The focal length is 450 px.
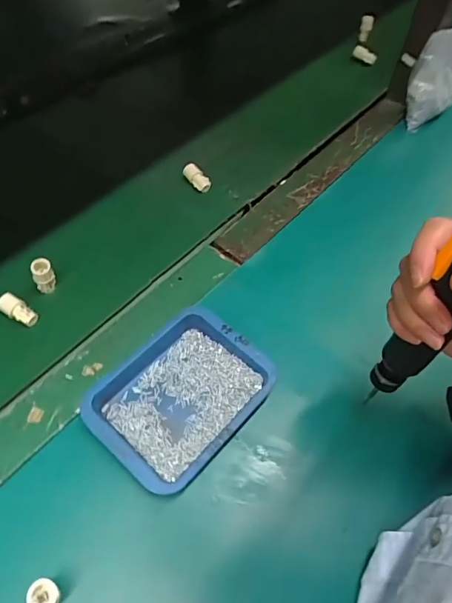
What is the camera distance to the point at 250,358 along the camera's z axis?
43.4 centimetres

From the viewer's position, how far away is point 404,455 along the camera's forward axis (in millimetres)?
431

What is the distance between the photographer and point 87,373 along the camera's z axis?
439 millimetres

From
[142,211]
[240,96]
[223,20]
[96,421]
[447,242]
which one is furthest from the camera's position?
[240,96]

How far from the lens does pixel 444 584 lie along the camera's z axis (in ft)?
0.774

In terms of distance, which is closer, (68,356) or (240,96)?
(68,356)

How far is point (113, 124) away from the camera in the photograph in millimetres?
734

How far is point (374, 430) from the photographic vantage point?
443mm

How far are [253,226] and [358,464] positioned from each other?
294mm

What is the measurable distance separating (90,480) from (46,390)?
0.304 ft

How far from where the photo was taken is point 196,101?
104.3 centimetres

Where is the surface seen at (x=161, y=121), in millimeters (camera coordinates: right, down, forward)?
(-162, -452, 1119)

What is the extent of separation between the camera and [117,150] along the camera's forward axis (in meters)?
0.776

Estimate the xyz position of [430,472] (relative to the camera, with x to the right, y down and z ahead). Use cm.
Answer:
(19.2, 16.2, 42.1)

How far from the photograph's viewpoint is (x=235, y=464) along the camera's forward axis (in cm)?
40.2

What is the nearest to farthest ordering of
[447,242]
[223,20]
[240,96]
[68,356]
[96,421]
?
[447,242] < [96,421] < [68,356] < [223,20] < [240,96]

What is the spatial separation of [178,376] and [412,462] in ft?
0.783

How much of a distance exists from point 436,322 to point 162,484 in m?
0.249

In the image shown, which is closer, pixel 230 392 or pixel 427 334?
pixel 427 334

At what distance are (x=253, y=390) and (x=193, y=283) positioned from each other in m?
0.148

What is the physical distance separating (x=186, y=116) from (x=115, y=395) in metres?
0.864

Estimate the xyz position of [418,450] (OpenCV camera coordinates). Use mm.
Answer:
(184, 143, 429)

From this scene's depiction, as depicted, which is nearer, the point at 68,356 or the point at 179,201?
the point at 68,356
